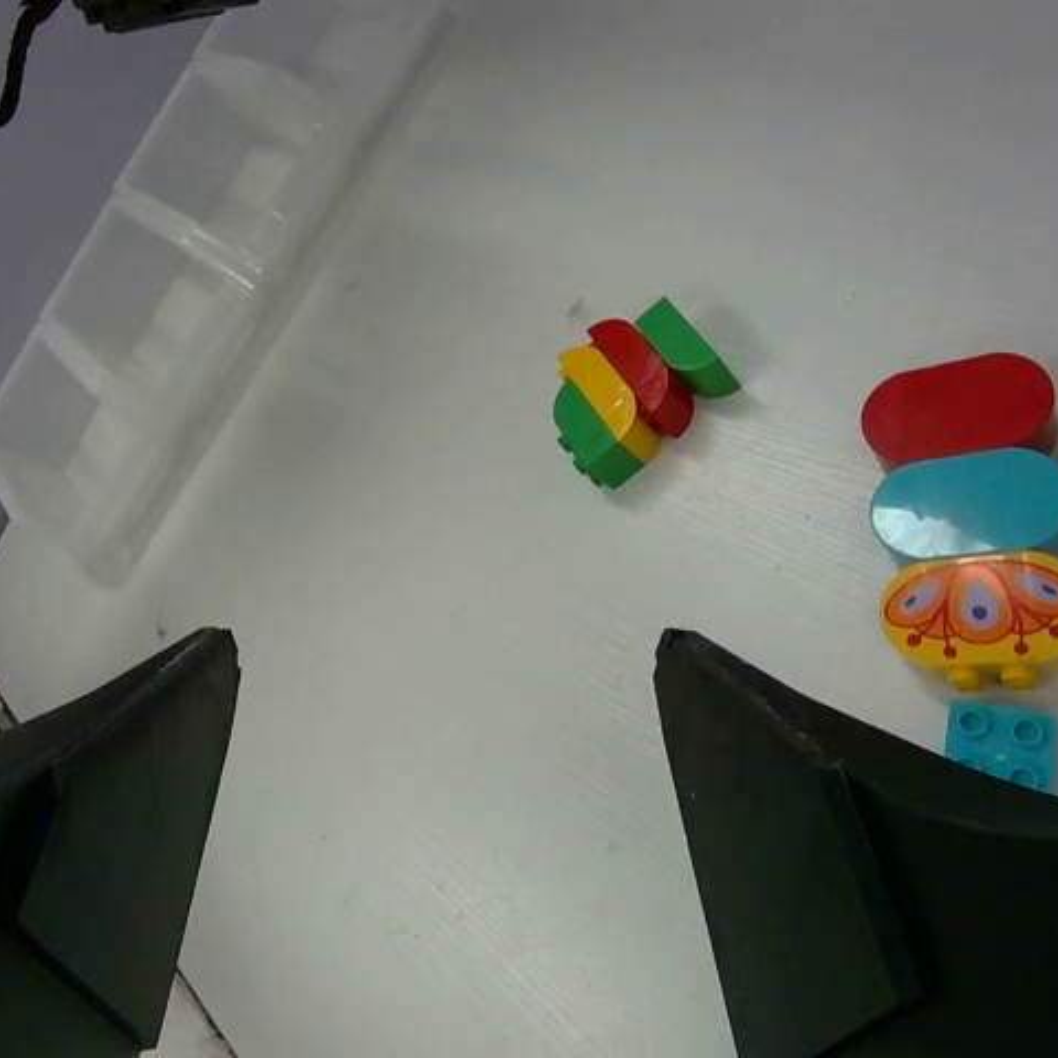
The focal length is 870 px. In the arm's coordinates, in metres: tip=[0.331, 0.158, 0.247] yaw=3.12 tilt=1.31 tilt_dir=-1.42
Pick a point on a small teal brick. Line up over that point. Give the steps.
Small teal brick: at (1001, 739)
Where the gripper would land: (808, 785)
Error right in the image ≈ 0.069 m
Error up in the image ≈ 0.007 m
Image right, in the arm's axes = (cos(yaw), sin(yaw)) = (cos(3.12), sin(3.12)) = (-1.000, 0.022)
Image up, in the arm's axes = (-sin(yaw), cos(yaw)) = (-0.022, -1.000)
Move = error right · image right + error up · image up = 0.069 · (-1.000, 0.022) + 0.007 · (-0.022, -1.000) = (-0.069, -0.005) m
New position = tip + move = (0.331, 0.158) + (-0.069, -0.005) = (0.262, 0.153) m
Length of the move = √((-0.069)² + (-0.005)²) = 0.069 m
Lined up before the move (within 0.02 m)? 0.069 ≥ 0.02, so no
